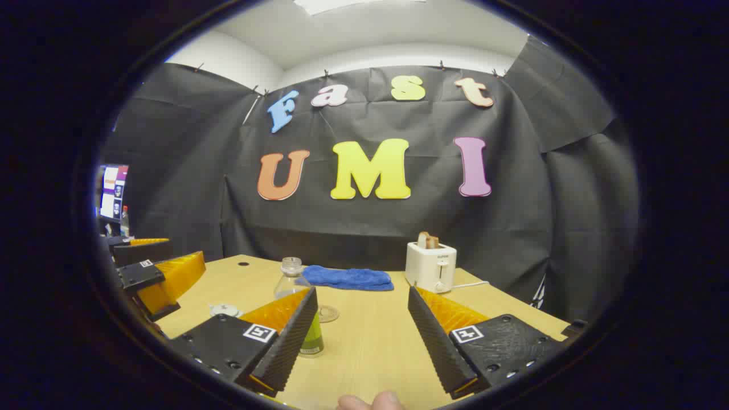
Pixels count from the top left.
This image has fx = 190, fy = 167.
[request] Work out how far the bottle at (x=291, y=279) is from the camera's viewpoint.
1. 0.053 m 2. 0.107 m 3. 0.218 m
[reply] 3.
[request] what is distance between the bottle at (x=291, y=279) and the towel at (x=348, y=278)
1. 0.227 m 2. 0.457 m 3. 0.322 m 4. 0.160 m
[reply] 2.
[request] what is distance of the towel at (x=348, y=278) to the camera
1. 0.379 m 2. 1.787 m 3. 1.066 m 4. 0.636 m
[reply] 4.
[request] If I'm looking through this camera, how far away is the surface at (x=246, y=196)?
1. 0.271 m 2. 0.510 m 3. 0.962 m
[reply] 3.
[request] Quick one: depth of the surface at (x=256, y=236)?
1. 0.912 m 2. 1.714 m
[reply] 1.
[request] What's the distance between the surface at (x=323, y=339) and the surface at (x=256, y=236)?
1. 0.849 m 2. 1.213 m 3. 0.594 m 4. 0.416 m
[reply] 1.
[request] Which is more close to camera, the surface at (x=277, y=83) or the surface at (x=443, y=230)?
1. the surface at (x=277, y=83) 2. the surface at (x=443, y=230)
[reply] 2.
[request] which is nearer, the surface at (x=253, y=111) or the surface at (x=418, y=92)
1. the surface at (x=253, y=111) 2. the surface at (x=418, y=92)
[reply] 2.
